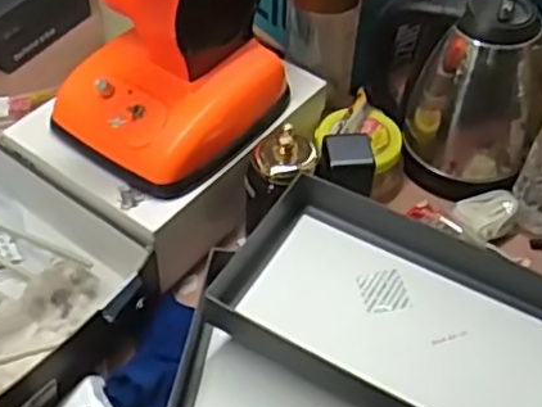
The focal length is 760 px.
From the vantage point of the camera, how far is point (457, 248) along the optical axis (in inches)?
26.36

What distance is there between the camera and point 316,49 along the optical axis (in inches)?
35.29

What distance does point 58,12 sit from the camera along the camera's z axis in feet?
3.46

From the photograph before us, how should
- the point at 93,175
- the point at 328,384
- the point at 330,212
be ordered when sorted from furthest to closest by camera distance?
the point at 93,175, the point at 330,212, the point at 328,384

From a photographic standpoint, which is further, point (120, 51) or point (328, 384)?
point (120, 51)

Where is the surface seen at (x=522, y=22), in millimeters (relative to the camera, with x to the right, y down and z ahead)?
(257, -185, 779)

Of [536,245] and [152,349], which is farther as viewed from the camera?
[536,245]

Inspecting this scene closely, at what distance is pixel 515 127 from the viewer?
0.85 meters

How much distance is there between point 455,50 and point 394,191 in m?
0.19

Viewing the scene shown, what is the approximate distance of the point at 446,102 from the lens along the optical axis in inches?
33.80

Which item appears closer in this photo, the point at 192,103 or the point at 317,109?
the point at 192,103

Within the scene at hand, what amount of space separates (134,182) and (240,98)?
139mm

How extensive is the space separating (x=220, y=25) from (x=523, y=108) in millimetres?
347

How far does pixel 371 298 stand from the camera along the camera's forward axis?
0.64m

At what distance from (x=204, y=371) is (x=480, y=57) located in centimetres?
44.3

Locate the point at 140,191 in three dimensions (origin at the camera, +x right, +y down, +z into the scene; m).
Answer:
(-0.130, -0.012, 0.748)

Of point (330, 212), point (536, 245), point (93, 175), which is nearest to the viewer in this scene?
point (330, 212)

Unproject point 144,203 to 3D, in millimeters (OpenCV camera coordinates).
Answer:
(-125, 0, 743)

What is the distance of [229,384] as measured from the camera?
2.069ft

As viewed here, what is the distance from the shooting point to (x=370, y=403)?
60.6cm

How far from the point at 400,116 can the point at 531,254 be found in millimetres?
220

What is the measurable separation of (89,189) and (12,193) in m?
0.16

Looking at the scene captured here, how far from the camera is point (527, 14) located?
78.6 centimetres
